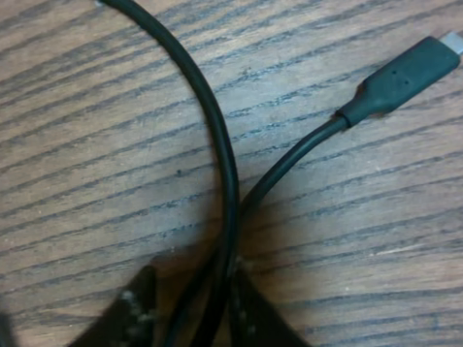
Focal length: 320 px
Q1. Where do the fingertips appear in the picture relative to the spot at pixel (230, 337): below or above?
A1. Above

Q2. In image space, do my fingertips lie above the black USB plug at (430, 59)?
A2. No

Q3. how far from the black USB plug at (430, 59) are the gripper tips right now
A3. Approx. 9.6 centimetres

